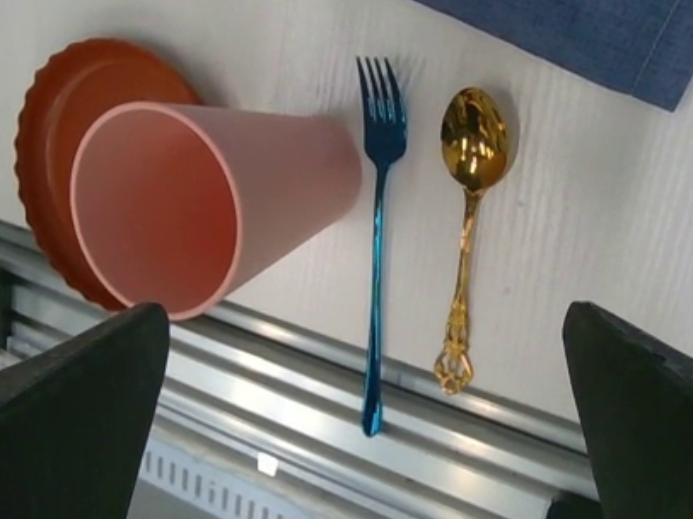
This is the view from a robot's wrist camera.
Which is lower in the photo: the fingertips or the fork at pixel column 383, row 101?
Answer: the fingertips
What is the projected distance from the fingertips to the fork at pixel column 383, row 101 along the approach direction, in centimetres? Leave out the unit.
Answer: 18.5
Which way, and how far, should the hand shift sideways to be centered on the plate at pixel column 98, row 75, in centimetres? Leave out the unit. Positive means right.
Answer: -17.4
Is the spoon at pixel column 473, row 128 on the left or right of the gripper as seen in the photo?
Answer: right
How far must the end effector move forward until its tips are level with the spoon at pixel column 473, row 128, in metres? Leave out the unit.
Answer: 0.149
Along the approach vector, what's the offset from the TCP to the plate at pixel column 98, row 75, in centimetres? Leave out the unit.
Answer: 25.9
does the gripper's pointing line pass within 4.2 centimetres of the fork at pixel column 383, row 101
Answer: nope
